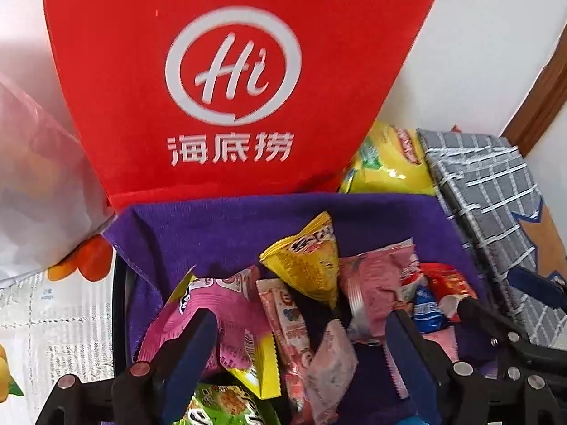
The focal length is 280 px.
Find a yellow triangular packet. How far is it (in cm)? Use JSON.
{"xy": [306, 260], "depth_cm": 20.9}
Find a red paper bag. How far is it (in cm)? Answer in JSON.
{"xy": [233, 61], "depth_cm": 13.7}
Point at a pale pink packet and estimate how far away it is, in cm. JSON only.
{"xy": [329, 373], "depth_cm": 17.2}
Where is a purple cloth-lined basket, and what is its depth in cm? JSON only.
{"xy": [225, 220], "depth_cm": 24.5}
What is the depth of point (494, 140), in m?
0.364
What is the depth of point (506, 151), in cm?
34.8
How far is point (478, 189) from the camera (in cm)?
33.5
